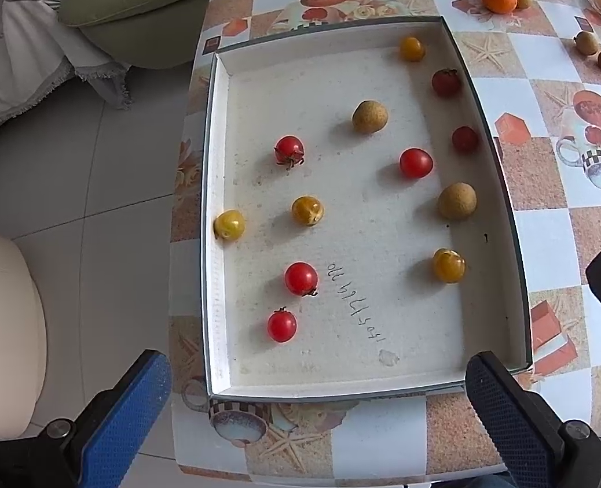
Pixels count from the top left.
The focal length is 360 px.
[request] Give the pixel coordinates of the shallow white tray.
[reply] (222, 226)
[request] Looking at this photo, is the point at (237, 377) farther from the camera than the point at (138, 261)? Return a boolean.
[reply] false
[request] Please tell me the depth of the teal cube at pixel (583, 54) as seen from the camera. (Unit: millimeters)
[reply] I'd need a view that shows the teal cube, and this one doesn't.
